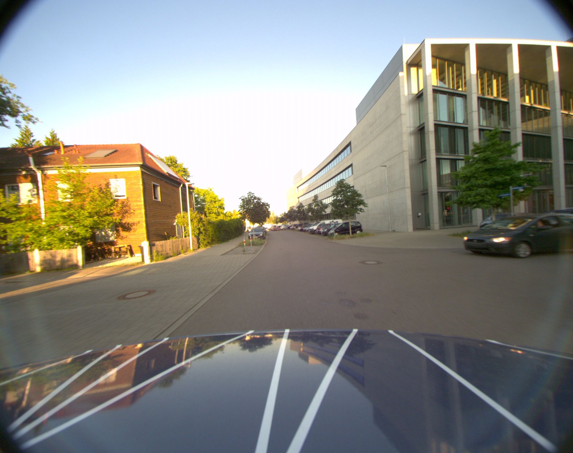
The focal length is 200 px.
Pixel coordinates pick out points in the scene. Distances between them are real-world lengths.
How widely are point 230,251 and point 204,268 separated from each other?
5.21 metres

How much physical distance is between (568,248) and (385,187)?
16.7m

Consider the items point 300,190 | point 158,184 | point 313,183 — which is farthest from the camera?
point 300,190

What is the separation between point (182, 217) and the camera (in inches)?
618

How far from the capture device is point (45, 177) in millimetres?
12733

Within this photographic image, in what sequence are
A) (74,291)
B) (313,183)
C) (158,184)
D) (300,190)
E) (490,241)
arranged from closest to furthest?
(74,291), (490,241), (158,184), (313,183), (300,190)

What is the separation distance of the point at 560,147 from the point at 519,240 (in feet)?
82.4

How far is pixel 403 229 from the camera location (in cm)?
1994

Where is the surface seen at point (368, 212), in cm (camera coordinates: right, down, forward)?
(1090, -217, 2704)

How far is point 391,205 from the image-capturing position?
21666 millimetres

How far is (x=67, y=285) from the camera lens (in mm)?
7313

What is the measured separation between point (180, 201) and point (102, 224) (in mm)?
7707

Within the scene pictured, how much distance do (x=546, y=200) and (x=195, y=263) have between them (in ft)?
140

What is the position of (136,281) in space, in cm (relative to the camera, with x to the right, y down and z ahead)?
(-543, 188, 725)

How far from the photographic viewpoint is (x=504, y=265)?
6.52 meters

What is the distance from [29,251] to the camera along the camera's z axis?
953cm

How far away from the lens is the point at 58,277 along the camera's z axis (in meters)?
8.54

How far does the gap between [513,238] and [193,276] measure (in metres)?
11.4

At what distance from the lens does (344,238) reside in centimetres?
1861

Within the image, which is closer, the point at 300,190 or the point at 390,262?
the point at 390,262

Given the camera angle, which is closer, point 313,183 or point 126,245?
point 126,245

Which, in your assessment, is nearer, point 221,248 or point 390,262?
point 390,262

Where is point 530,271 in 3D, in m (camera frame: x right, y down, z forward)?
(6.94, 1.23, 5.74)
